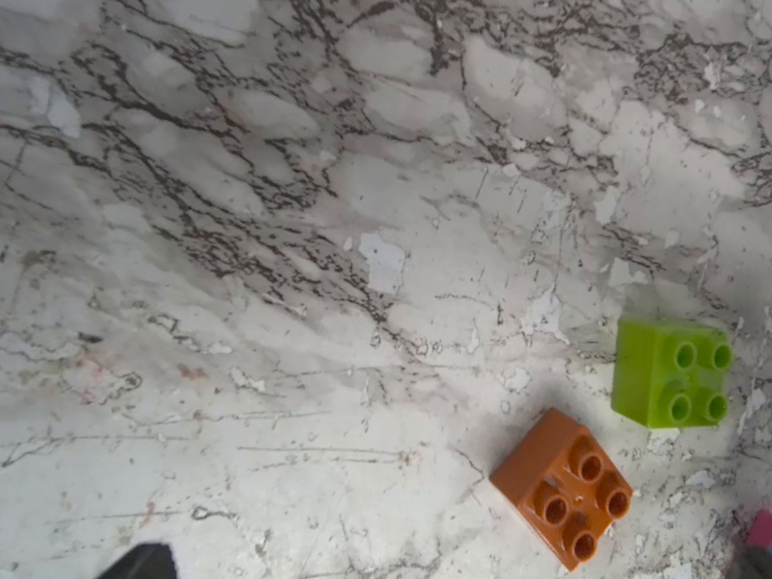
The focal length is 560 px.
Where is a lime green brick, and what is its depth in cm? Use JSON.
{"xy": [673, 375], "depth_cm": 18.7}
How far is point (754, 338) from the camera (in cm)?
22.7
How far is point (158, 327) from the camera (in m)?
0.15
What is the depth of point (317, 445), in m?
0.16
